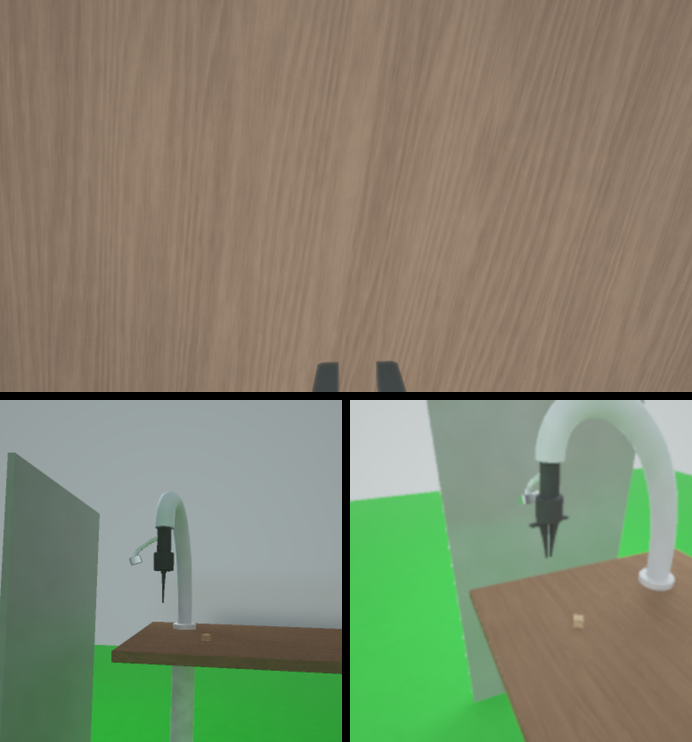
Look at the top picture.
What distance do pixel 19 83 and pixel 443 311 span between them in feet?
0.655

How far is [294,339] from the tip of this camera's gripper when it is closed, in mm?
133

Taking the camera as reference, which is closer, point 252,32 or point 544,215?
point 252,32

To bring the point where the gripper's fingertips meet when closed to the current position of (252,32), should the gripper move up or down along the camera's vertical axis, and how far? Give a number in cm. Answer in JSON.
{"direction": "up", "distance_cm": 10.2}

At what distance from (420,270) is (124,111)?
140 millimetres

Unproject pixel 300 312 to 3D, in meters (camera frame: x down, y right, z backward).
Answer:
(0.053, -0.020, -0.256)

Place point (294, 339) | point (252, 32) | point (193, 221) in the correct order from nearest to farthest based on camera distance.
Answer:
point (252, 32) → point (193, 221) → point (294, 339)

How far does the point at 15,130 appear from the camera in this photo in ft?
0.741

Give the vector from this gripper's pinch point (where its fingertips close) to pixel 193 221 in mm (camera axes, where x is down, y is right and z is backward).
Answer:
(-29, -67, -108)

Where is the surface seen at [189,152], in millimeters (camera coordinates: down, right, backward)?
(-18, -64, -231)

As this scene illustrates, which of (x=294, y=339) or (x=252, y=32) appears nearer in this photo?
(x=252, y=32)

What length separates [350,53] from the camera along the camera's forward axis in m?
0.219

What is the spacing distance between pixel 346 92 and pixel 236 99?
1.72 inches

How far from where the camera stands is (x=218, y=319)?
0.841 feet

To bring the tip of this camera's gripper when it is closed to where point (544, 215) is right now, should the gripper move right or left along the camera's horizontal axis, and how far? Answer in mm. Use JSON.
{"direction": "right", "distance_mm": 82}

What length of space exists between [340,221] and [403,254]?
0.104 ft

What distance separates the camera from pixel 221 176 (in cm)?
23.4

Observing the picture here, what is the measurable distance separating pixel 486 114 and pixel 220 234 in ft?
0.400

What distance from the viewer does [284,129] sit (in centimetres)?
22.8

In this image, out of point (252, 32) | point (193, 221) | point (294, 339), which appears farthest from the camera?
point (294, 339)

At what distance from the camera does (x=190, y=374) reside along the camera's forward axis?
265 mm

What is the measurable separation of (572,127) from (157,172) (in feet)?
0.562

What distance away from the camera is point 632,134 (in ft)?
0.764

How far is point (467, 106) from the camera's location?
0.227 meters

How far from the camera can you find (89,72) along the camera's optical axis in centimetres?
21.9

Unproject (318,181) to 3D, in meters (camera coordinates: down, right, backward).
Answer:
(-0.006, -0.012, -0.236)
